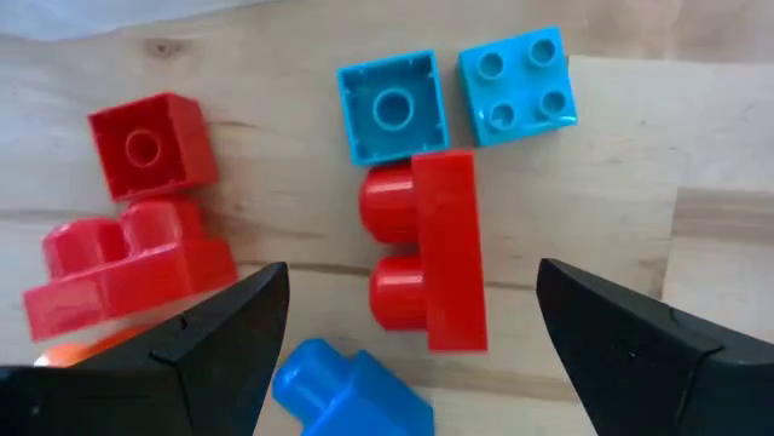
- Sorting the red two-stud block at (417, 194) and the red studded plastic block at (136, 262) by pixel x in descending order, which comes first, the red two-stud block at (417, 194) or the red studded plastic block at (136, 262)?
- the red two-stud block
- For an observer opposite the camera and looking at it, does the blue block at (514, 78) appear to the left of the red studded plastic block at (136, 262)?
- yes
